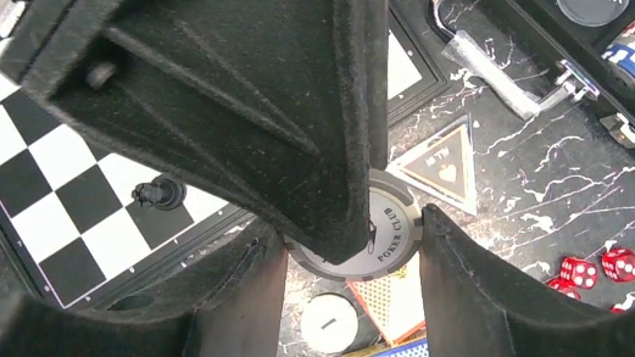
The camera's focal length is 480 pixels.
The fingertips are 188 mm off the tabletop.
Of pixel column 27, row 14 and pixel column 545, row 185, pixel column 545, row 185 is lower.
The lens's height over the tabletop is 338 mm.
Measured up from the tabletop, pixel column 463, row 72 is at 0 mm.
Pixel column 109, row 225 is 27 mm above the tabletop.
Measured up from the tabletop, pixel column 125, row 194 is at 26 mm.
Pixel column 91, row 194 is 27 mm above the tabletop.
